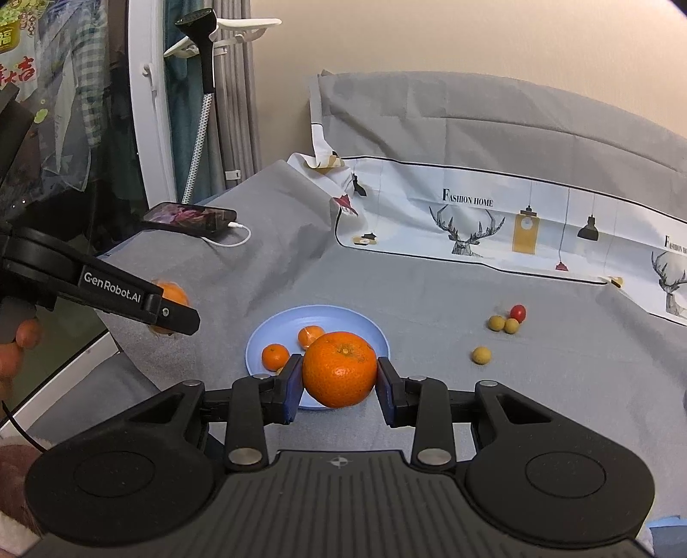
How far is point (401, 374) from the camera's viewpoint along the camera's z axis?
1.422 feet

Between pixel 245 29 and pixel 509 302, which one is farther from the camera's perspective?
pixel 245 29

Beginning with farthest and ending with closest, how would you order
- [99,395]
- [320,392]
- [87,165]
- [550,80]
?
[87,165] → [550,80] → [99,395] → [320,392]

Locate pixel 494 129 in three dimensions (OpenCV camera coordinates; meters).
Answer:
(0.357, -0.369, 0.624)

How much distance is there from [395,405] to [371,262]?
601 millimetres

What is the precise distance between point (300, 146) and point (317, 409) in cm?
95.6

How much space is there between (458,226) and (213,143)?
79.3cm

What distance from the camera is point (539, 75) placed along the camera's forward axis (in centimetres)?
61.2

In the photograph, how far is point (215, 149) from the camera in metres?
0.928

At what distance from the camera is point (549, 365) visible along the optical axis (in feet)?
1.366

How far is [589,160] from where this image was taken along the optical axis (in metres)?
0.533

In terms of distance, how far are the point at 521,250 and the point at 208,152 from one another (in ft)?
3.181

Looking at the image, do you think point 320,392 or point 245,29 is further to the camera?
point 245,29

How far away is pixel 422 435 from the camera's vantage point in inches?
2.59

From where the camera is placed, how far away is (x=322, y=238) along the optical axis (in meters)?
0.661

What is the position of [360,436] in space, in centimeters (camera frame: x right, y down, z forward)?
(2.3, 17.5, 35.0)

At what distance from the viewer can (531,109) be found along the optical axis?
0.565m

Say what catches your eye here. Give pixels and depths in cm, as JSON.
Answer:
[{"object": "plate", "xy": [365, 320], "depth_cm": 48.9}, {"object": "bare mandarin", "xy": [339, 369], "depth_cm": 12.1}]
